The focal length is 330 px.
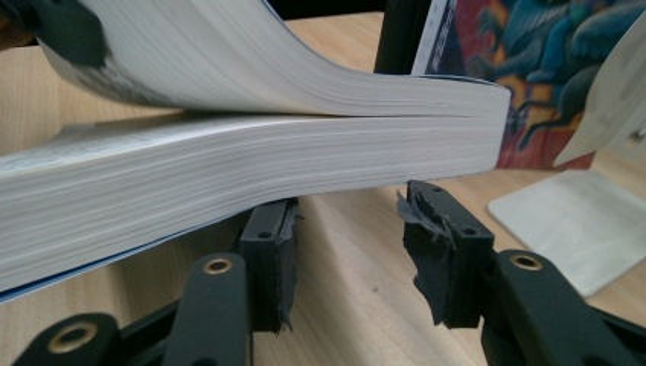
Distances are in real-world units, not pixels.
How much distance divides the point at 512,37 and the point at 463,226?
207 millimetres

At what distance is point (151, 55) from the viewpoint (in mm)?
85

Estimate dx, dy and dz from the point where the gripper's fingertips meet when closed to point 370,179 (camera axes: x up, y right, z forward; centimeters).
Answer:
(0.8, 0.8, 0.3)

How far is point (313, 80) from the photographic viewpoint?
0.300ft

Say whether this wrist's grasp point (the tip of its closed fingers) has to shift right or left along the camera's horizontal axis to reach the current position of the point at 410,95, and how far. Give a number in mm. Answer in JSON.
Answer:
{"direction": "right", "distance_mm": 21}

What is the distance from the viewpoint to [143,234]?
8.1 cm

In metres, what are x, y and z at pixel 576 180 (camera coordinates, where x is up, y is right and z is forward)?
(0.002, 0.220, 0.284)

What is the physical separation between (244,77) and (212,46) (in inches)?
0.41

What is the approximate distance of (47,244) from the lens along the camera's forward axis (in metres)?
0.072

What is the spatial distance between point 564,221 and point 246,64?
0.264 metres

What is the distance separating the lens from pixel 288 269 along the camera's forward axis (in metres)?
0.080

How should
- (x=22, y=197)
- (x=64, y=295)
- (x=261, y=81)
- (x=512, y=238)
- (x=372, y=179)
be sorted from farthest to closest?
(x=512, y=238), (x=64, y=295), (x=372, y=179), (x=261, y=81), (x=22, y=197)

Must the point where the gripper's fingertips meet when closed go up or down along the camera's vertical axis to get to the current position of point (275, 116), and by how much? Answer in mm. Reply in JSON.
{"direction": "up", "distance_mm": 26}

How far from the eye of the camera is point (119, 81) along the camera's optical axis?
96 millimetres

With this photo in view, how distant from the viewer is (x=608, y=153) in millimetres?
323

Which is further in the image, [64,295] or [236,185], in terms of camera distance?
[64,295]

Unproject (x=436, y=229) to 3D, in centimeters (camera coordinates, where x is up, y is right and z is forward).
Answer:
(-1.1, 2.8, 8.1)

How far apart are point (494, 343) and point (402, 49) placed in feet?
0.821

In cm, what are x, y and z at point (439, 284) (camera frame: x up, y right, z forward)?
(-2.4, 2.8, 7.9)

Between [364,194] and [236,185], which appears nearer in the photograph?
[236,185]

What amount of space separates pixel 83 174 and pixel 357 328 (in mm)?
151

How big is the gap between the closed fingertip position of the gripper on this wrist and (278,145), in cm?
3.4

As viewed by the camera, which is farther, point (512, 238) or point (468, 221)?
point (512, 238)

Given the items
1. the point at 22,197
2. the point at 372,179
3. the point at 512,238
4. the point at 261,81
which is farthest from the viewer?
the point at 512,238

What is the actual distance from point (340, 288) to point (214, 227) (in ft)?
0.300

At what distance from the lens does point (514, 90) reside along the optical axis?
249 millimetres

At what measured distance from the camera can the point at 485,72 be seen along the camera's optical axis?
236 millimetres
